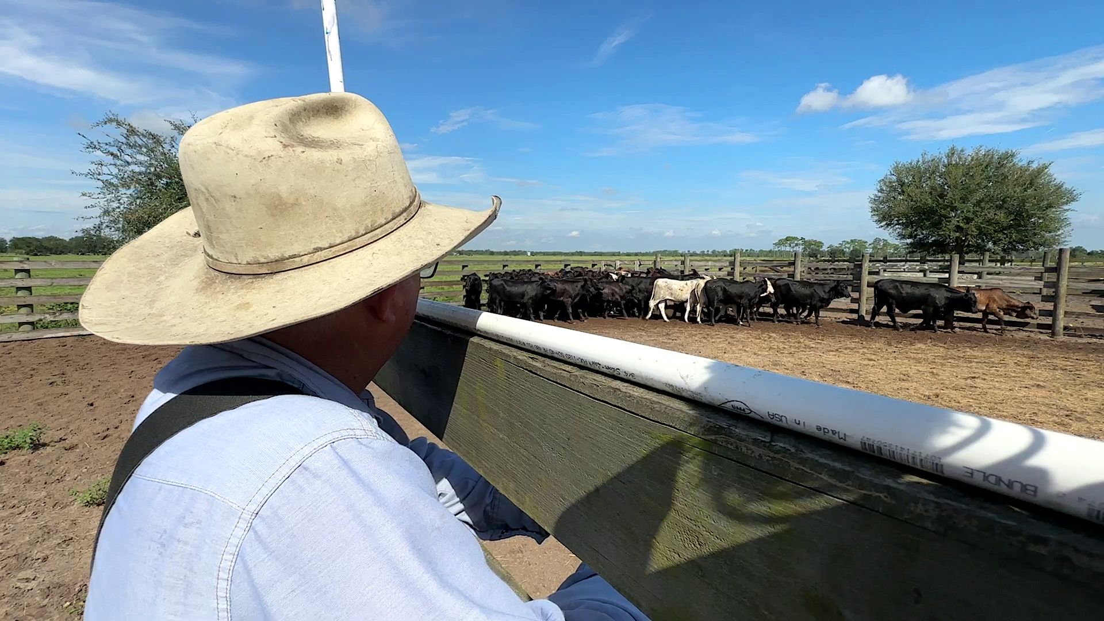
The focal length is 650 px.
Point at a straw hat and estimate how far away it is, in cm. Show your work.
Position in the image: (275, 225)
Edge pixels: (80, 315), (497, 199)
Span in pixels = sqrt((497 - 80)^2 + (315 - 199)^2) = 433 px
Physical span ≈ 38.8 cm
Depth = focal length * physical span / span in pixels = 650 * 38.8 / 433 = 58.2 cm
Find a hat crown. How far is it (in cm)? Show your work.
Position in the image: (294, 181)
Edge pixels: (188, 195), (406, 168)
Span in pixels = sqrt((406 - 188)^2 + (195 - 168)^2) = 220 px
Physical span ≈ 19.6 cm
Depth = focal length * physical span / span in pixels = 650 * 19.6 / 220 = 57.9 cm
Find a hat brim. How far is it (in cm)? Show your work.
Position in the image: (252, 304)
Edge pixels: (80, 310), (497, 214)
Span in pixels = sqrt((497 - 80)^2 + (310 - 214)^2) = 428 px
Physical span ≈ 39.6 cm
Depth = focal length * physical span / span in pixels = 650 * 39.6 / 428 = 60.1 cm
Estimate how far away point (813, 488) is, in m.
0.390
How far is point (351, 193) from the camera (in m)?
0.583
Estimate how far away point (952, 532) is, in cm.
33.5
